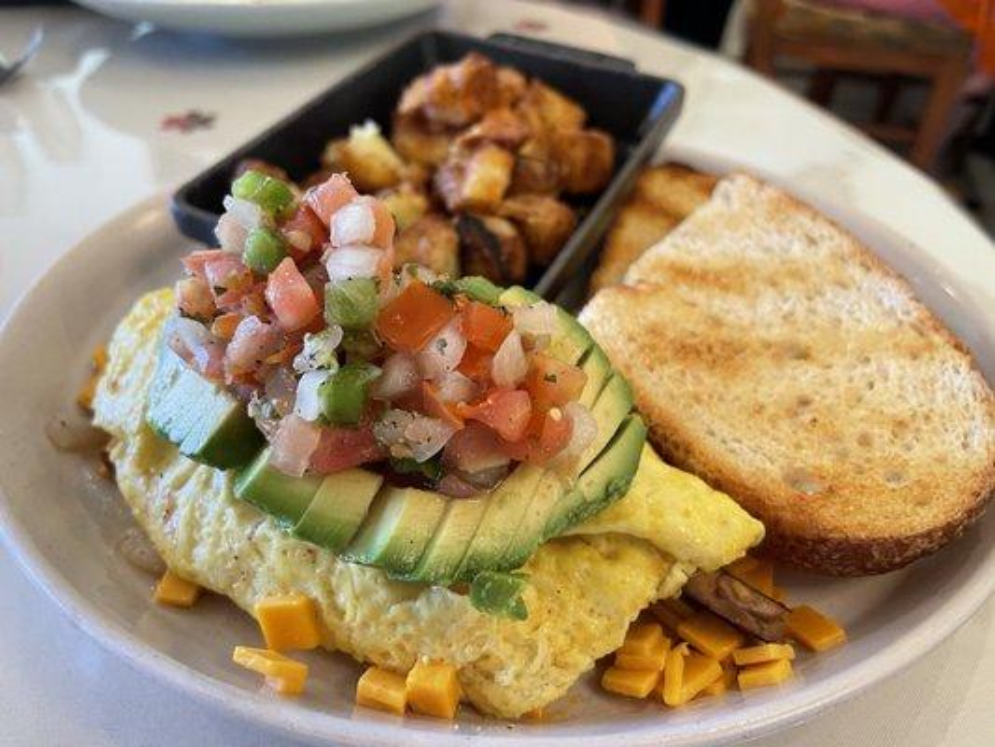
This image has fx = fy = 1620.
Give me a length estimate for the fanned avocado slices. 0.09 m
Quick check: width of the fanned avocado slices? 0.06 m
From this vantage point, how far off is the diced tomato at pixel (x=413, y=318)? 0.32 m
